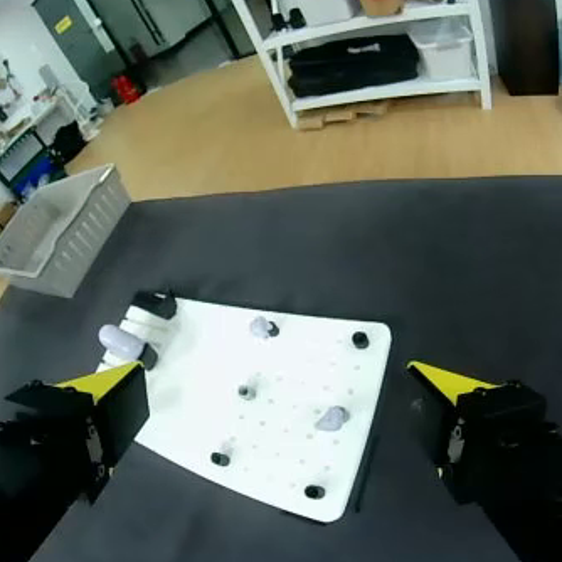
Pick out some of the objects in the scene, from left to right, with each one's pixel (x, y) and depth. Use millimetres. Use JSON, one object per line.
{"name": "black bag", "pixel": [68, 142], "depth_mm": 3990}
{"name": "white perforated board", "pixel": [276, 409], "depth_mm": 259}
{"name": "black bag", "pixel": [349, 64], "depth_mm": 1780}
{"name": "white metal shelf", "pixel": [414, 10], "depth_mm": 1314}
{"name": "white metal shelf", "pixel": [418, 86], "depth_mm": 1664}
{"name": "white plastic bin", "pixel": [445, 49], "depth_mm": 1456}

